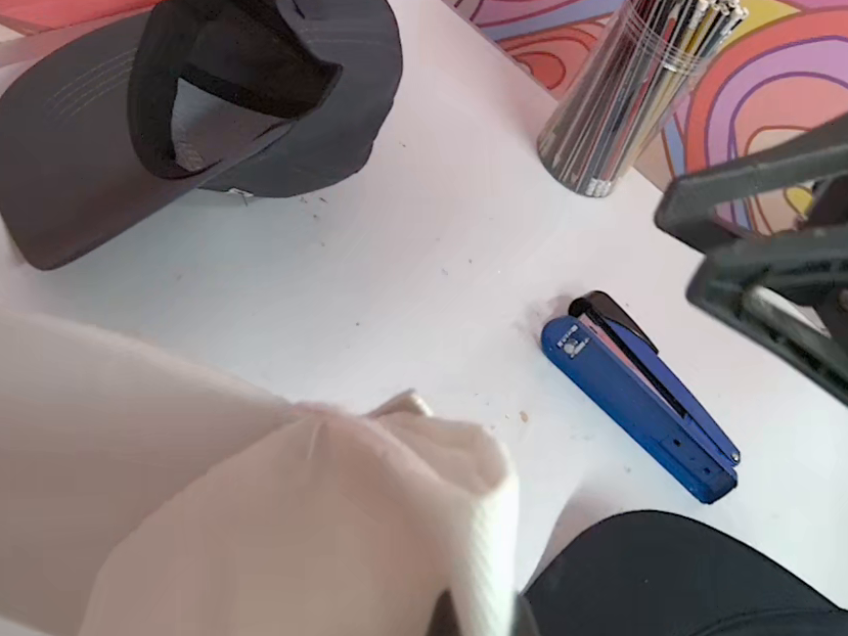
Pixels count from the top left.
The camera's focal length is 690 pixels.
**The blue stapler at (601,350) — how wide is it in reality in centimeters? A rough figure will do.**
5 cm

